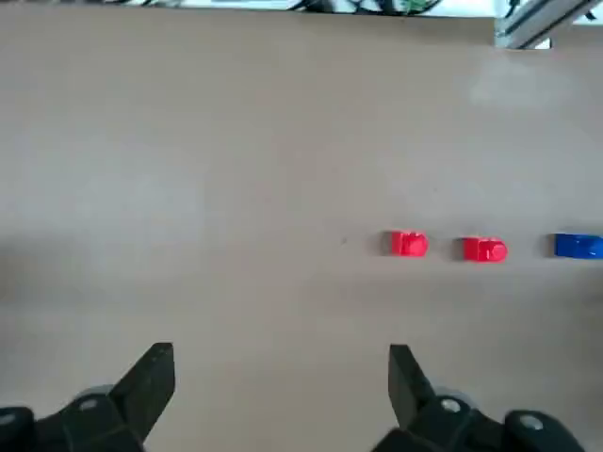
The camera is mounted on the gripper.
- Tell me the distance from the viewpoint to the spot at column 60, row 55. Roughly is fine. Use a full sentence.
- The spot at column 60, row 55 appears at a camera distance of 48 centimetres.
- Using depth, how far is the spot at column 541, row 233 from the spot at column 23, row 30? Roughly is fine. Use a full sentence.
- A string stretched from the spot at column 541, row 233 to the spot at column 23, row 30 would measure 77 centimetres.
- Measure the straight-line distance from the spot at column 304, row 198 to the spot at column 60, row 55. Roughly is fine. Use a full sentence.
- distance from the spot at column 304, row 198 to the spot at column 60, row 55 is roughly 37 centimetres
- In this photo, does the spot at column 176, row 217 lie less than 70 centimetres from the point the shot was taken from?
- yes
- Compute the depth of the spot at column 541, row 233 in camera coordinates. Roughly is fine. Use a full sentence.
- The spot at column 541, row 233 appears at a camera distance of 54 centimetres.
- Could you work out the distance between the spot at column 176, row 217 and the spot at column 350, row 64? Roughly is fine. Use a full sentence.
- Going straight from the spot at column 176, row 217 to the spot at column 350, row 64 covers 32 centimetres.
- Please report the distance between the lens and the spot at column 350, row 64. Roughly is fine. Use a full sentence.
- Looking through the camera, the spot at column 350, row 64 is about 51 centimetres away.
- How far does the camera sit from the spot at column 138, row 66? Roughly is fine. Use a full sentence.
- The z-distance from the camera to the spot at column 138, row 66 is 49 centimetres.
